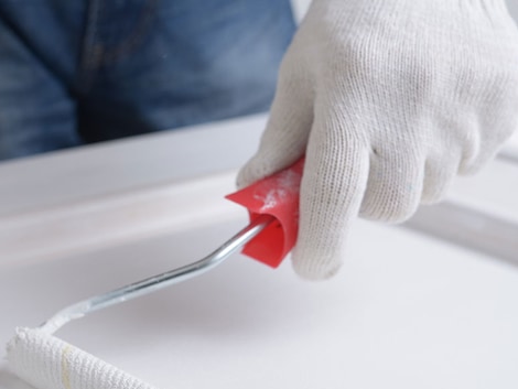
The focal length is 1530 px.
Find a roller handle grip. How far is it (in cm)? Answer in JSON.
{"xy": [277, 208], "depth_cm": 74.5}
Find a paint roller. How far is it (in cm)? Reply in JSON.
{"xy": [123, 388], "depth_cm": 66.9}
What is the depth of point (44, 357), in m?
0.698
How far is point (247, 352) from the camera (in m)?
0.741
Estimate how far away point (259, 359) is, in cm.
73.2
